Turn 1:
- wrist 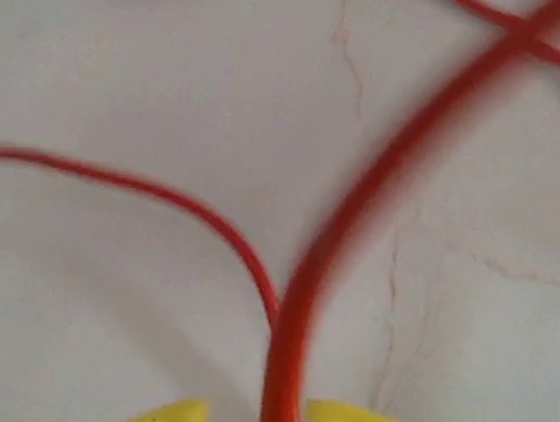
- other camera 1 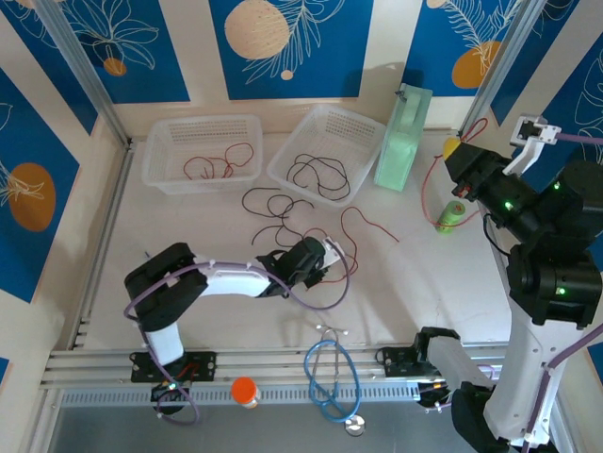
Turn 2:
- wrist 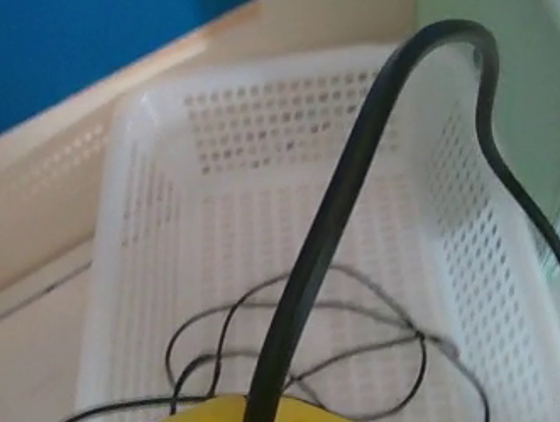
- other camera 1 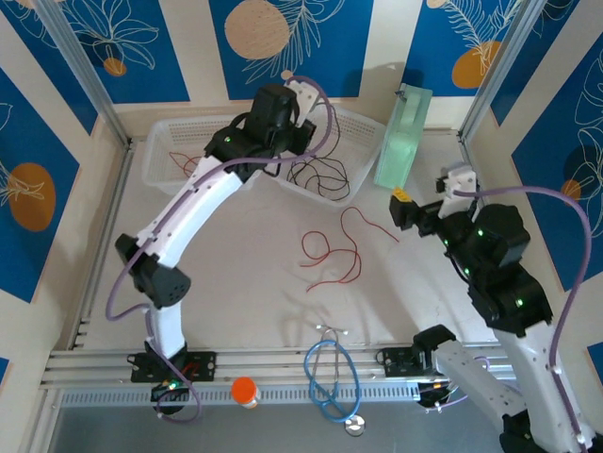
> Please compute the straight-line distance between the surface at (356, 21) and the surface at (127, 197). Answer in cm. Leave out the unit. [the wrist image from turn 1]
6.8
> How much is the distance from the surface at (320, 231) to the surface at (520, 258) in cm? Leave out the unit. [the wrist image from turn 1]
4.0
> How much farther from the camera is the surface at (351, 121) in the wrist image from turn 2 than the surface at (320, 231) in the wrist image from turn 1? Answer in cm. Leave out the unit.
39.0
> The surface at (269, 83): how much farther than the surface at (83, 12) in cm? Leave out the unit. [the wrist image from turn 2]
7.1
